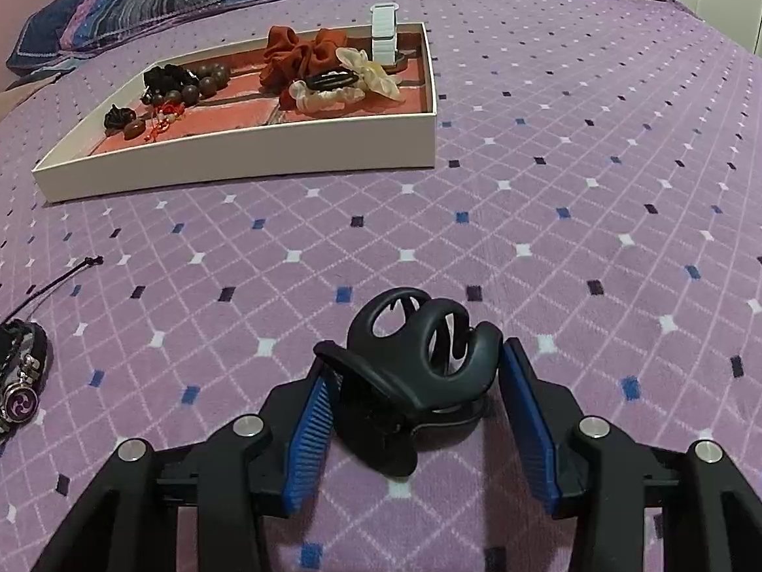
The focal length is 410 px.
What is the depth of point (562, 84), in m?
0.32
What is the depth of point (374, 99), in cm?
30.6
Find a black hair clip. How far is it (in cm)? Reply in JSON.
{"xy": [400, 387], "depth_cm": 9.0}
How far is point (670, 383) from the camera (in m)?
0.12
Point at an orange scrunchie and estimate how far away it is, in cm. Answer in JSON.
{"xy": [291, 59], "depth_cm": 30.7}
